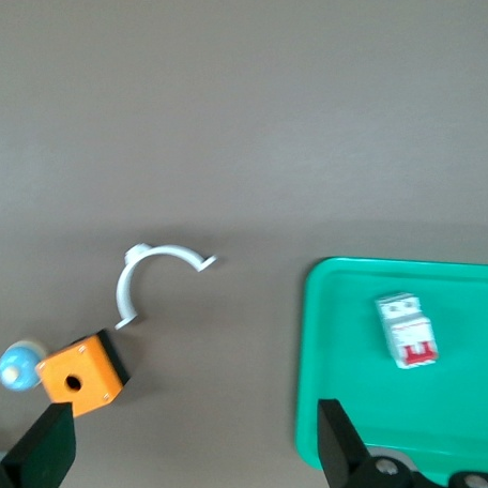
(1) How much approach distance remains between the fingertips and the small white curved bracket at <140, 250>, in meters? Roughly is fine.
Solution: About 0.35 meters.
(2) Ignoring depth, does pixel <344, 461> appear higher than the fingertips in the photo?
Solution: No.
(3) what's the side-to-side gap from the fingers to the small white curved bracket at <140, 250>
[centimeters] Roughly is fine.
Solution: Roughly 9 centimeters to the left for the small white curved bracket at <140, 250>.
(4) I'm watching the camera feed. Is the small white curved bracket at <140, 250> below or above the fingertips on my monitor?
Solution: In the image, the small white curved bracket at <140, 250> is above the fingertips.
